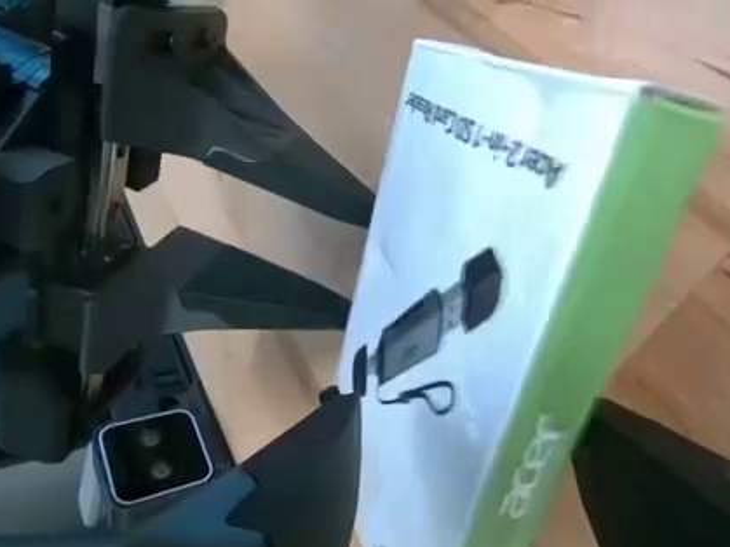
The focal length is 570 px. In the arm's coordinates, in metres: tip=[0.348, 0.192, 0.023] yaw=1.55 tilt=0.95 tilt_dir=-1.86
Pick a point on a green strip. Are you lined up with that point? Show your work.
Green strip: at (671, 133)
Where the gripper would land if lowered vertically: (564, 390)
Error right in the image ~ 0.040 m
Error up in the image ~ 0.046 m
Image right, in the arm's axes = (cos(yaw), sin(yaw)) = (cos(1.55), sin(1.55)) = (0.021, 1.000)
Image up, in the arm's axes = (-sin(yaw), cos(yaw)) = (-1.000, 0.021)
Move = error right * image right + error up * image up = 0.040 * (0.021, 1.000) + 0.046 * (-1.000, 0.021) = (-0.045, 0.041) m
Goal = tip + move = (0.348, 0.192) + (-0.045, 0.041) = (0.303, 0.233) m
Length of the move = sqrt((-0.045)**2 + 0.041**2) = 0.061 m
Lined up (within 0.02 m)? 0.061 >= 0.02, so no
